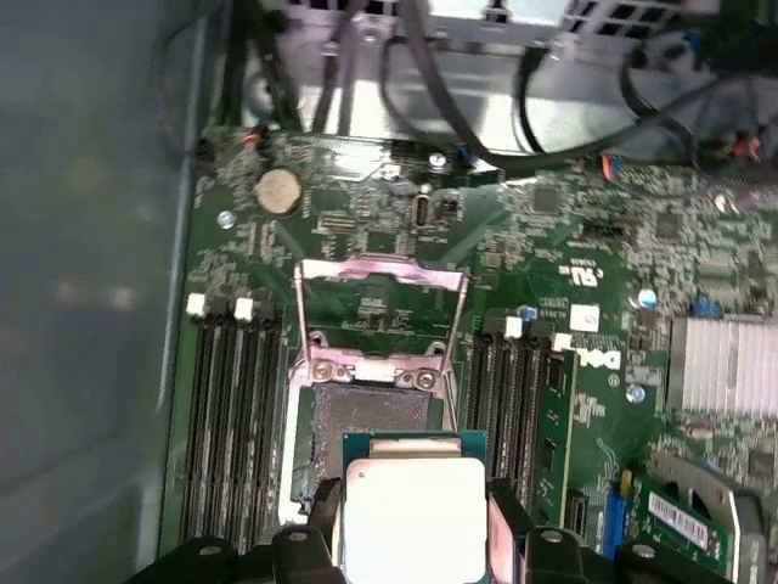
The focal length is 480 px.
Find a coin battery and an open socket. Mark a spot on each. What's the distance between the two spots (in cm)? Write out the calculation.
Coin battery: at (277, 190), depth ≈ 21.7 cm
Open socket: at (366, 420), depth ≈ 21.7 cm
Difference in the image plane ≈ 11.1 cm
Depth difference = 21.7 − 21.7 = 0.0 cm
Distance = √(difference in the image plane² + depth difference²) = √(11.1² + 0.0²) = 11.1 cm
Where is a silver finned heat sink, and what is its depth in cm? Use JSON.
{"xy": [723, 366], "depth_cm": 21.2}
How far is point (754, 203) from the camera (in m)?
0.224
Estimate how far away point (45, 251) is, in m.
0.130
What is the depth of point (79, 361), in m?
0.151
